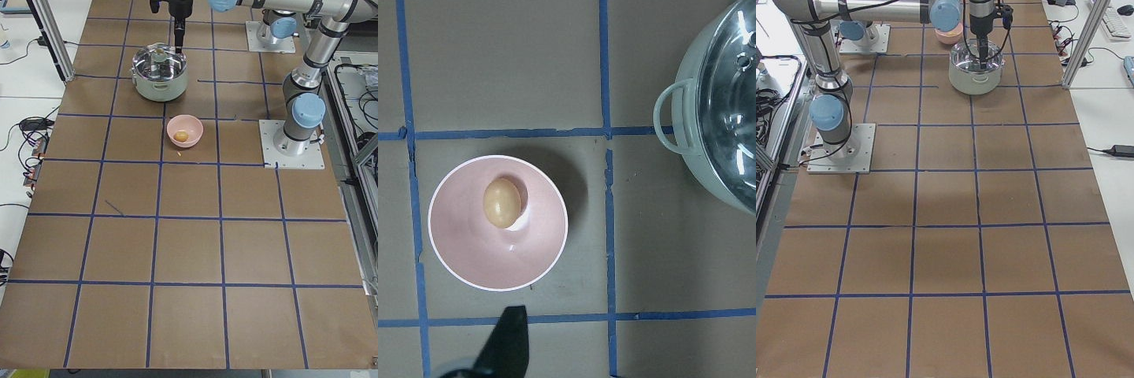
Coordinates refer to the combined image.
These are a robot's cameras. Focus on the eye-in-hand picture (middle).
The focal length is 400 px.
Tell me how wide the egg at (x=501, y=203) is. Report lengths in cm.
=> 4.2 centimeters
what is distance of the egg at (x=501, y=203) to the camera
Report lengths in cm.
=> 46.0 centimeters
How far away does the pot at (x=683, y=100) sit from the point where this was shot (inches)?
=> 14.8 inches
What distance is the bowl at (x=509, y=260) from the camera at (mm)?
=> 474 millimeters
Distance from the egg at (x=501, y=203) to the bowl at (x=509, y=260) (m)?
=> 0.070 meters
